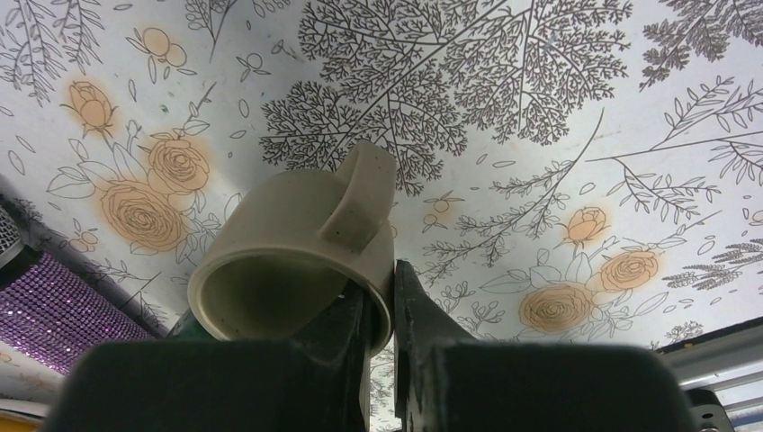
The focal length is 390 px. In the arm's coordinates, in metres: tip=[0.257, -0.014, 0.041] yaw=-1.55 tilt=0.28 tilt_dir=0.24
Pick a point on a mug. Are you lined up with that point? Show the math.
Mug: at (303, 240)
Going straight down, the gripper lands at: (389, 212)
Offset right in the image ≈ -0.019 m
Offset up in the image ≈ 0.034 m, after correcting for the viewing angle (in raw pixels, the point is below the landing spot)
Image right, in the arm's axes = (cos(yaw), sin(yaw)) = (cos(-1.55), sin(-1.55)) = (0.021, -1.000)
Image up, in the arm's axes = (-sin(yaw), cos(yaw)) = (1.000, 0.021)
Move = offset right × image right + offset up × image up = -0.019 × (0.021, -1.000) + 0.034 × (1.000, 0.021) = (0.034, 0.020) m
Target = tip + move = (0.257, -0.014) + (0.034, 0.020) = (0.291, 0.006) m
Distance to move = √(0.034² + 0.020²) = 0.039 m
Lined up (within 0.02 m)? 0.039 ≥ 0.02, so no
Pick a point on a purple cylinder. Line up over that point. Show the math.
Purple cylinder: at (59, 319)
Going straight down, the gripper lands at: (389, 212)
Offset right in the image ≈ -0.163 m
Offset up in the image ≈ -0.048 m
Image right, in the arm's axes = (cos(yaw), sin(yaw)) = (cos(-1.55), sin(-1.55)) = (0.021, -1.000)
Image up, in the arm's axes = (-sin(yaw), cos(yaw)) = (1.000, 0.021)
Move = offset right × image right + offset up × image up = -0.163 × (0.021, -1.000) + (-0.048) × (1.000, 0.021) = (-0.051, 0.162) m
Target = tip + move = (0.257, -0.014) + (-0.051, 0.162) = (0.206, 0.148) m
Distance to move = √((-0.051)² + 0.162²) = 0.170 m
Lined up already (within 0.02 m)? 0.170 ≥ 0.02, so no
